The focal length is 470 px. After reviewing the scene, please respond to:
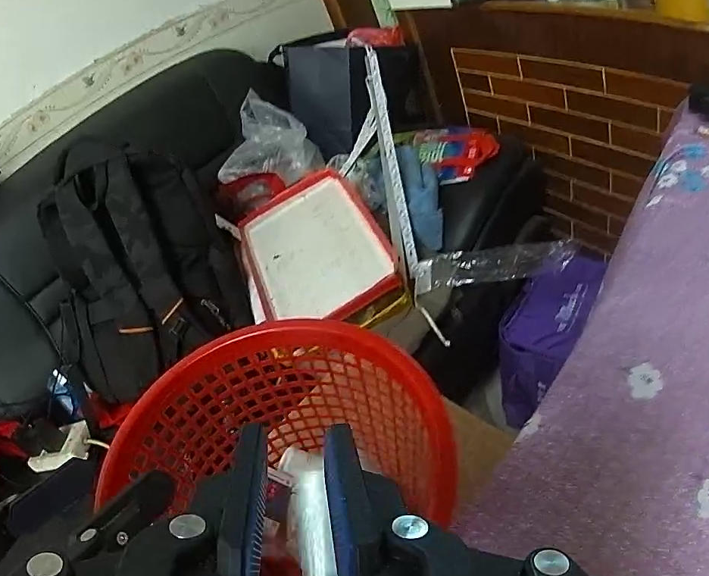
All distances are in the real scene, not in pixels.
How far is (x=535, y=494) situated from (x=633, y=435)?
0.217 feet

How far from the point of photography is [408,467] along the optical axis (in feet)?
0.87

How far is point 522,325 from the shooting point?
899 mm

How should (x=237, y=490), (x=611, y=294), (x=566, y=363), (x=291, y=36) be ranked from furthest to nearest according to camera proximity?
1. (x=291, y=36)
2. (x=611, y=294)
3. (x=566, y=363)
4. (x=237, y=490)

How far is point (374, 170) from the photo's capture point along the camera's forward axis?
0.89m

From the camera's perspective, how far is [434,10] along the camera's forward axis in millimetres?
918

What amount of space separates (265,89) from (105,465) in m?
1.00

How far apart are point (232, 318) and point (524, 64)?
2.513 ft

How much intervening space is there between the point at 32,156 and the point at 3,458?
748 mm

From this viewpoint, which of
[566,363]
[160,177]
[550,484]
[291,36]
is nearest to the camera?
[550,484]

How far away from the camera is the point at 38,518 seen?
0.558ft

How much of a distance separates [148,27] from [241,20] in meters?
0.29

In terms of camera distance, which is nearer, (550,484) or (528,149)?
(550,484)

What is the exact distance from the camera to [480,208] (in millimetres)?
857

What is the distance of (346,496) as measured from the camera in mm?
86

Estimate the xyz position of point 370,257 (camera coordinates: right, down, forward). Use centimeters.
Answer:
(2.4, -4.7, 71.2)

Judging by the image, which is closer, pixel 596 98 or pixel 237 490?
pixel 237 490

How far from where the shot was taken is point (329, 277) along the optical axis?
2.371 ft

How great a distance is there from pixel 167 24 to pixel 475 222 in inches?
38.78

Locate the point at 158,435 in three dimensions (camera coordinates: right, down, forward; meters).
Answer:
(-0.128, 0.098, 0.277)

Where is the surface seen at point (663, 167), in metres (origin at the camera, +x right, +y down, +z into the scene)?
(0.318, -0.125, 0.385)

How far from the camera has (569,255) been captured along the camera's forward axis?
0.72 m

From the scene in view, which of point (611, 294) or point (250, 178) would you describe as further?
point (250, 178)
